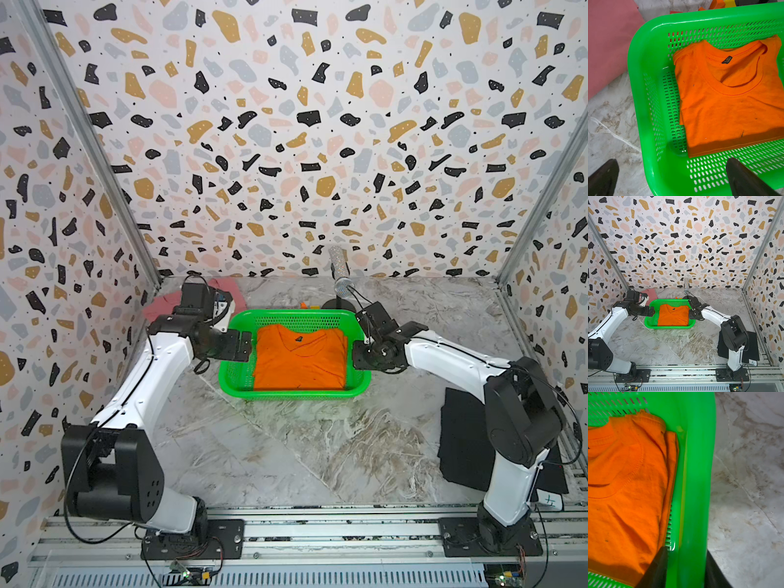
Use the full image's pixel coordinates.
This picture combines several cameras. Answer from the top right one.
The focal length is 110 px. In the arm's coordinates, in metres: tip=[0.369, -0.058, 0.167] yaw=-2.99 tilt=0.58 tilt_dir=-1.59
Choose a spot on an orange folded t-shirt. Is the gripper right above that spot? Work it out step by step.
Orange folded t-shirt: pixel (730, 102)
Spot straight below the gripper: (666, 133)
Offset right in the image: about 0.135 m
Offset up in the image: about 0.061 m
Image right, in the arm's axes = (cos(yaw), sin(yaw)) = (cos(-2.99), sin(-2.99)) = (-0.989, -0.151)
Image up, in the arm's axes = (-sin(yaw), cos(yaw)) = (0.151, -0.989)
Move = offset right * image right + offset up * image up = 0.135 * (-0.989, -0.151) + 0.061 * (0.151, -0.989) = (-0.124, -0.081) m
New position = tip + move = (0.369, -0.058) + (-0.124, -0.081) = (0.245, -0.139) m
Distance to move = sqrt((-0.124)^2 + (-0.081)^2) = 0.148 m
Lined up (within 0.02 m)? 0.148 >= 0.02, so no
